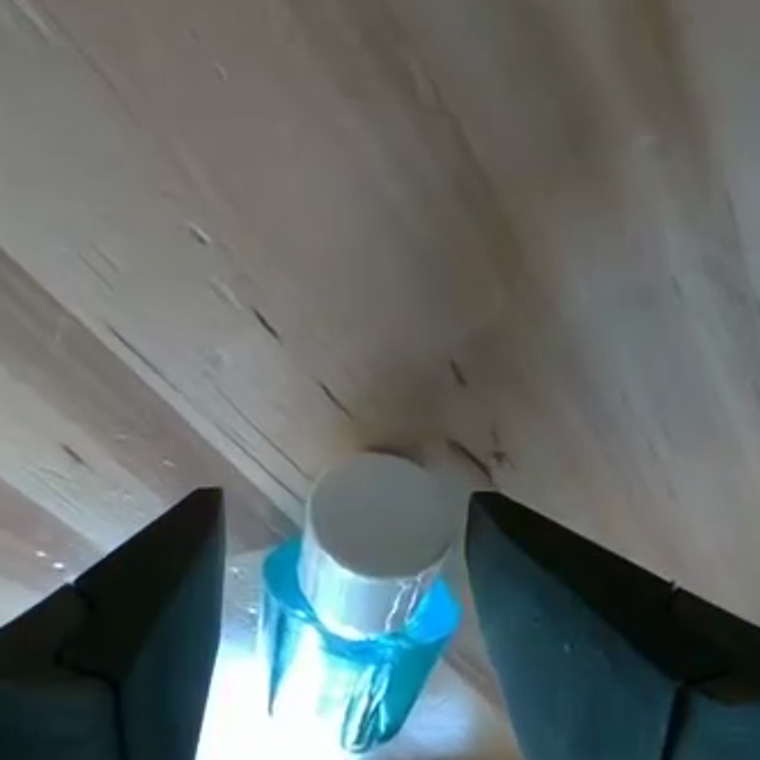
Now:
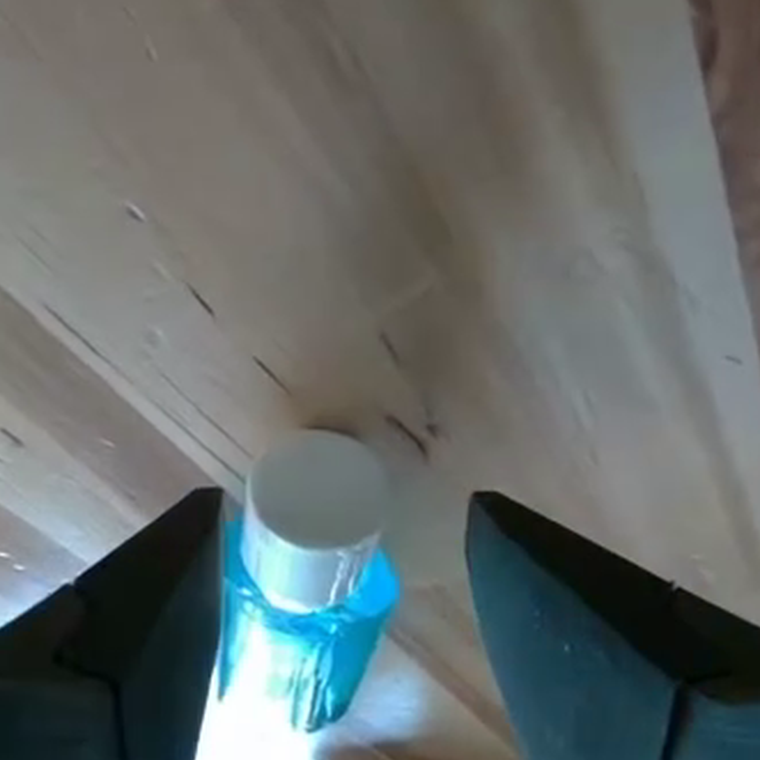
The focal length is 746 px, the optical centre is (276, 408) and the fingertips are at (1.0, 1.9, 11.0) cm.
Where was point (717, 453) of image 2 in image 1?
out of view
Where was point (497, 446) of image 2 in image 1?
[566, 475]
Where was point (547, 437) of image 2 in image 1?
[620, 468]
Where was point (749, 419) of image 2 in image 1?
out of view
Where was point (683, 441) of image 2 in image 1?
out of view
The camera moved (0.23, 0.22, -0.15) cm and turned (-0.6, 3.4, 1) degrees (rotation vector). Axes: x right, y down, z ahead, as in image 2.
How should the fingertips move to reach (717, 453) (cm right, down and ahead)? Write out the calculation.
Match in image 1: out of view, so can't triangulate
Estimated depth: about 10.0 cm
Right of the camera = (x - centre x) * depth / focal length = (717 - 276) * 10.0 / 746 = 5.9 cm
Down from the camera = (y - centre y) * depth / focal length = (453 - 408) * 10.0 / 746 = 0.6 cm
Offset = (right, down, depth) - fingertips = (5.9, 0.6, 10.0) - (1.0, 1.9, 11.0) = (4.9, -1.3, -1.0) cm
Is that point where the fingertips would close? maybe
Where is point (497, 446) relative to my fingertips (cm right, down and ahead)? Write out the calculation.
Match in image 1: (566, 475)
Lens distortion: small, but there's too little parallax to triangulate reliably
Estimated depth: about 10.0 cm
Right of the camera = (x - centre x) * depth / focal length = (497 - 276) * 10.0 / 746 = 3.0 cm
Down from the camera = (y - centre y) * depth / focal length = (446 - 408) * 10.0 / 746 = 0.5 cm
Offset = (right, down, depth) - fingertips = (3.0, 0.5, 10.0) - (1.0, 1.9, 11.0) = (2.0, -1.4, -1.0) cm
Is that point where the fingertips would close? maybe
